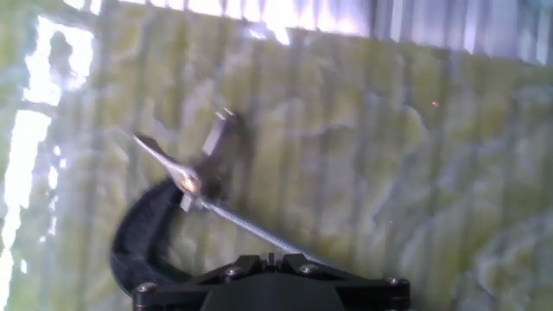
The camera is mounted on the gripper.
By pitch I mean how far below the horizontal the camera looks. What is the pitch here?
About 88°.
